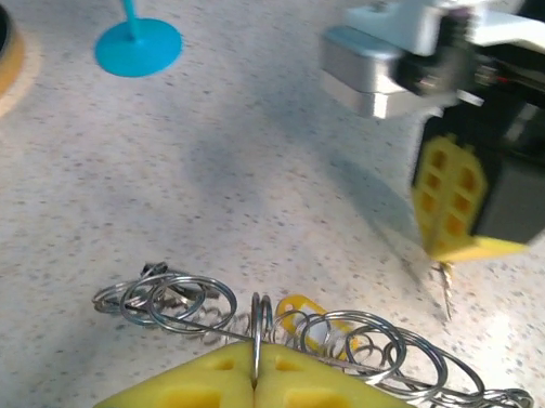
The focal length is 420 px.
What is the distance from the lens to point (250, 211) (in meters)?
0.275

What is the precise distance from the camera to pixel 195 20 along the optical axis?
378 millimetres

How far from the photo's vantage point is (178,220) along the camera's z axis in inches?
10.59

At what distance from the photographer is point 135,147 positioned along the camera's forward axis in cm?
29.9

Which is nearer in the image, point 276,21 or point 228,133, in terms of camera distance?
point 228,133

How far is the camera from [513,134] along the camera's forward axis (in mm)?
162

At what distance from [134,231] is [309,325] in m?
0.123

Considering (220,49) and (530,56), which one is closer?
(530,56)

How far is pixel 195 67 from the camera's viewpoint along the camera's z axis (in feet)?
1.133

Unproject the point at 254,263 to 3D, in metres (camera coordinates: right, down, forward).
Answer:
(-0.011, 0.036, 0.256)

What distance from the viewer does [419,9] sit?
124mm

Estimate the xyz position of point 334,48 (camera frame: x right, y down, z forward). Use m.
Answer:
(0.022, -0.055, 0.152)

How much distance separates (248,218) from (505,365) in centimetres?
16.7

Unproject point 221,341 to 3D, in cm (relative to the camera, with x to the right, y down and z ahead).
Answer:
(-2.8, 7.6, 23.0)

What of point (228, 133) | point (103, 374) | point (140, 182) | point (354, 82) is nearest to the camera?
point (354, 82)

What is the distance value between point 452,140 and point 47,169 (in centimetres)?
25.5

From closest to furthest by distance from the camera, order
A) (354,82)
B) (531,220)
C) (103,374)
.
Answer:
(354,82) < (531,220) < (103,374)

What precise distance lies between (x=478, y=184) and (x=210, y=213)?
15.8cm

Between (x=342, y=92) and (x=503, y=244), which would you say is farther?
(x=503, y=244)

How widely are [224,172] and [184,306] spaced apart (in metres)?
0.098

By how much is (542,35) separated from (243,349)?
0.141m

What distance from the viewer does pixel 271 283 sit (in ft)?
0.820

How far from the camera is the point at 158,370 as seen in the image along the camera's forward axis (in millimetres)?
220
